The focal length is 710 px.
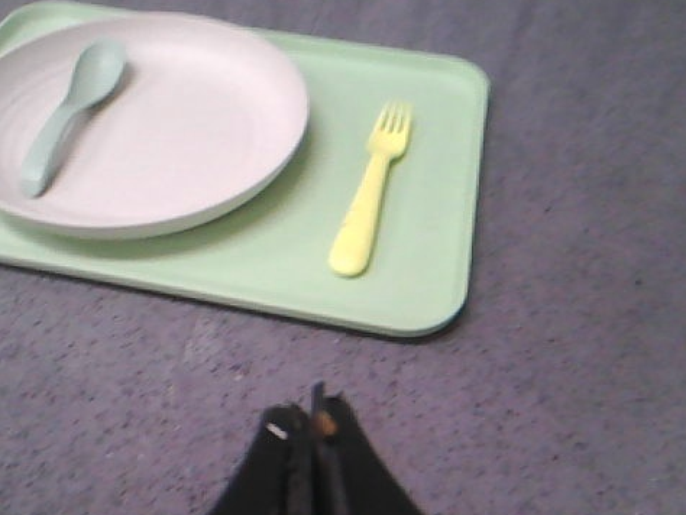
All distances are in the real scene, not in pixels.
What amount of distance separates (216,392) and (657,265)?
259 millimetres

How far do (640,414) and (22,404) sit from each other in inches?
11.49

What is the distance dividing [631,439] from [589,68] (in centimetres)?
32.8

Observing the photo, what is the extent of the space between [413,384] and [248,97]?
0.26m

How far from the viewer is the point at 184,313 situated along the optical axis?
1.224 ft

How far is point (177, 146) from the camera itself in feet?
1.52

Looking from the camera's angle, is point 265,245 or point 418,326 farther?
point 265,245

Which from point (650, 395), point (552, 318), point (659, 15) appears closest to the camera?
point (650, 395)

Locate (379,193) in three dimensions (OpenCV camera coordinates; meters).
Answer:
(0.022, -0.040, 0.440)

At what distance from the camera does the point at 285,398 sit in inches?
13.41

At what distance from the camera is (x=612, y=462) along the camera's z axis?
33.0 centimetres

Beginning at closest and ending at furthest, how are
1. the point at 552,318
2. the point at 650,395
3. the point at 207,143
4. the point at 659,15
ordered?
the point at 650,395, the point at 552,318, the point at 207,143, the point at 659,15

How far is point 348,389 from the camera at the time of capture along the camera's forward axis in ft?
1.14

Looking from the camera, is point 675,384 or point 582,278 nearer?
point 675,384

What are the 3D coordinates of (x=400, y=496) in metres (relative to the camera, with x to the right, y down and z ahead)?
(0.007, 0.028, 0.084)

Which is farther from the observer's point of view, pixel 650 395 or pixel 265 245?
pixel 265 245

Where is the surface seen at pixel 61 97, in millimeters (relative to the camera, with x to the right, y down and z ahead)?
(-196, -111, 488)

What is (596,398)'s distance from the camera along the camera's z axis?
0.35 meters

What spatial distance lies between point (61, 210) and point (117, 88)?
130 millimetres

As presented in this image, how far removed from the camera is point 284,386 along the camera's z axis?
0.34m

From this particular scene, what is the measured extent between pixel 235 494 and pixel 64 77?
1.585ft

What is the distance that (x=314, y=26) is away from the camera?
0.59 m

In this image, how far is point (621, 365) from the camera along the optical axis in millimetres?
369
